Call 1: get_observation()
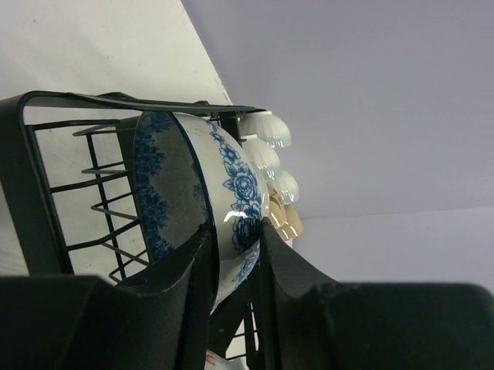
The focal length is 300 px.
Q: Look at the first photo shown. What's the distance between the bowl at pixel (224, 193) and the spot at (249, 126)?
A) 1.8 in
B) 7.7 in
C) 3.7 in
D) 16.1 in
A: D
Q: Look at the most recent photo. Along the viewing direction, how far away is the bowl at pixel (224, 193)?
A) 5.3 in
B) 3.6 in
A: A
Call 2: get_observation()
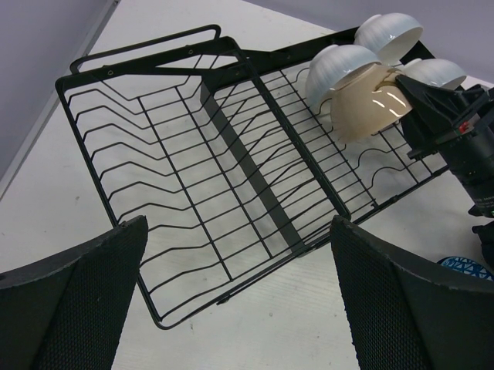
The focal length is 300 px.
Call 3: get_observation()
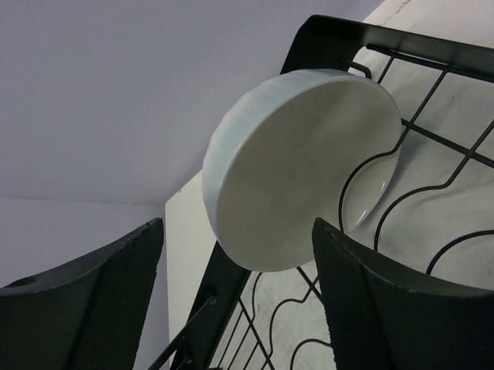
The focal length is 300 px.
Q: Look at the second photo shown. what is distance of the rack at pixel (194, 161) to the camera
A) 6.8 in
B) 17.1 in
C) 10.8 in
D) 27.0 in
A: B
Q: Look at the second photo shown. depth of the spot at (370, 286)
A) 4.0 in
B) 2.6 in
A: A
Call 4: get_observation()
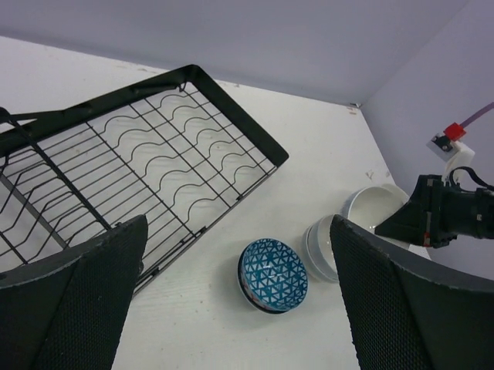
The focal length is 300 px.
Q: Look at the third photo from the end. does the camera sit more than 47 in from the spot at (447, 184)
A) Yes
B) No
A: B
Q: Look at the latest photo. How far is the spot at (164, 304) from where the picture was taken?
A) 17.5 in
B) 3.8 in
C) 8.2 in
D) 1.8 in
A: A
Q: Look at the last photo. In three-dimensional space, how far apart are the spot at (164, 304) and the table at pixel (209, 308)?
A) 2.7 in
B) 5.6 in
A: A
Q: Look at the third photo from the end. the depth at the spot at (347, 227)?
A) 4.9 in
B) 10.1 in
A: A
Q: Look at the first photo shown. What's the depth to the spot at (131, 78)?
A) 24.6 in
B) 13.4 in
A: B
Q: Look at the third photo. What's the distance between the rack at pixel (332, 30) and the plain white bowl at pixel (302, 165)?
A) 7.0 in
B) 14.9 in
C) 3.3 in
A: C
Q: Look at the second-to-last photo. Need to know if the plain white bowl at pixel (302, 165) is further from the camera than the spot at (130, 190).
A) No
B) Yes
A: A
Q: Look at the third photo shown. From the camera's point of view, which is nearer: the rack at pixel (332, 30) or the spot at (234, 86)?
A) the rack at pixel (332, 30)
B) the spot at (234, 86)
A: A
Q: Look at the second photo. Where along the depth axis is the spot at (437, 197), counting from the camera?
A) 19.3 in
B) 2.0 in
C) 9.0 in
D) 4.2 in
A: A
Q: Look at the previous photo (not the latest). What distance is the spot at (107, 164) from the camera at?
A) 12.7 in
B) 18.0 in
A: B
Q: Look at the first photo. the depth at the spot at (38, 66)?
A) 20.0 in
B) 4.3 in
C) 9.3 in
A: C
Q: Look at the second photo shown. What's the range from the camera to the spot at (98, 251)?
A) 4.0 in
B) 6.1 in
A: A
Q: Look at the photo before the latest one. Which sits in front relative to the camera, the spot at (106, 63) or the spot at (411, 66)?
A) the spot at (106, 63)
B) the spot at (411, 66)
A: B
